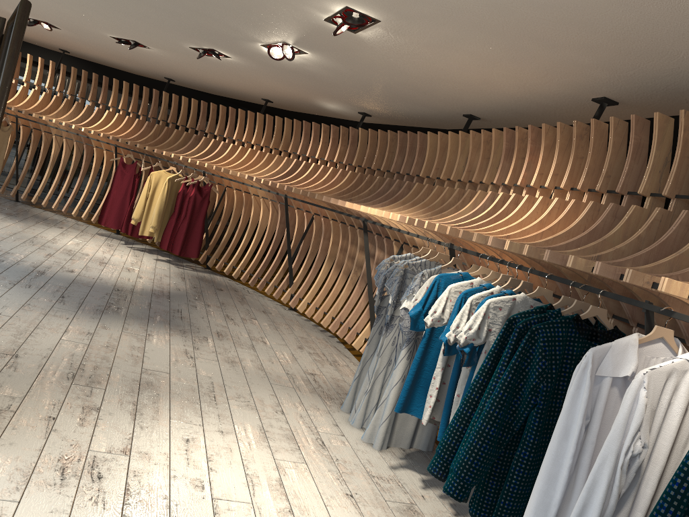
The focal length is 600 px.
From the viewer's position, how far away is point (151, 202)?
892 centimetres

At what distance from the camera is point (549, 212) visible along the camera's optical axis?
417 cm

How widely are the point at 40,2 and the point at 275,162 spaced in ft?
11.4

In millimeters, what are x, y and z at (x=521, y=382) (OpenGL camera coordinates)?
(795, -605, -2685)

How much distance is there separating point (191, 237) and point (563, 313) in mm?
6710

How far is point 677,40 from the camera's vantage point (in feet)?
10.1

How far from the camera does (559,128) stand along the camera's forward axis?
14.1 ft

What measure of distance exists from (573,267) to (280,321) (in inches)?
185

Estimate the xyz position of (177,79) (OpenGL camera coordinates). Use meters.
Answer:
(-2.81, 2.83, -10.02)

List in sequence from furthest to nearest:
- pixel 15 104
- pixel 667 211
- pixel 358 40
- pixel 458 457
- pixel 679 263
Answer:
1. pixel 15 104
2. pixel 358 40
3. pixel 667 211
4. pixel 679 263
5. pixel 458 457

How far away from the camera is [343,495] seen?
3180mm

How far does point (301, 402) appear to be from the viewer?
445 cm

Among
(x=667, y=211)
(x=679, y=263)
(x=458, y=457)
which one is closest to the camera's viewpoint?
(x=458, y=457)

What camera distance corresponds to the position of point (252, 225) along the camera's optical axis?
890 centimetres

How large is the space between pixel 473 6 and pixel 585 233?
1.50 metres

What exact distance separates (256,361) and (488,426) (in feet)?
9.44

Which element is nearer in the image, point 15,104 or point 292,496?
point 292,496

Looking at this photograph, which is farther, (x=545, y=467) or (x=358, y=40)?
(x=358, y=40)

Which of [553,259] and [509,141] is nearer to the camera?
[553,259]

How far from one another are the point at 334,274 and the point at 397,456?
12.1 feet

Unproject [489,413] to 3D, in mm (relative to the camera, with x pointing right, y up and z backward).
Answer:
(642, -732, -2642)

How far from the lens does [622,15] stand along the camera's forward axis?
2.98m

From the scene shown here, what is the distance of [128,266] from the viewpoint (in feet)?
24.9
